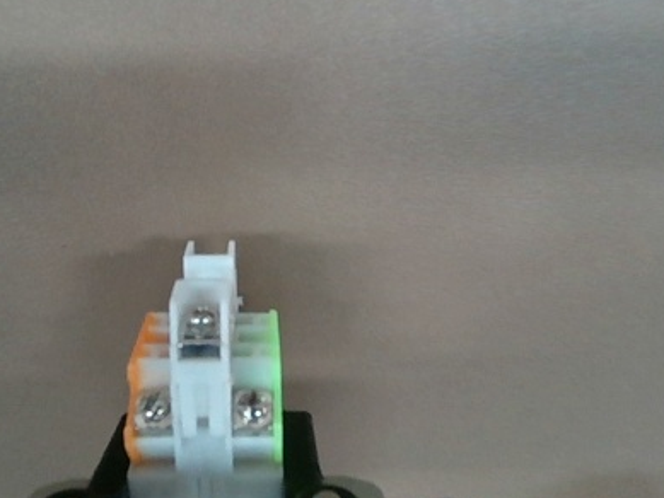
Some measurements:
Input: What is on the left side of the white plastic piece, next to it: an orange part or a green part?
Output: An orange part
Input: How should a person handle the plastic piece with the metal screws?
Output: Hold it gently by its sturdy body and avoid bending the thin upright part at the top.
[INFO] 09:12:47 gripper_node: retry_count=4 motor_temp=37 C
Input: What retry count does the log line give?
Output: The log line gives a retry count of 4.
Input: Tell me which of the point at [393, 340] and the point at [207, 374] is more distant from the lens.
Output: the point at [393, 340]
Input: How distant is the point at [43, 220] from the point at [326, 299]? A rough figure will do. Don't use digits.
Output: seven centimetres
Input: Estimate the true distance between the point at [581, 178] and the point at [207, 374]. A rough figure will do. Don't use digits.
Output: ten centimetres
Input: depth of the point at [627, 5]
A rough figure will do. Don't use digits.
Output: fifteen centimetres
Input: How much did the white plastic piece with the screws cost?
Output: The photo can't show what it cost, so I can't tell.
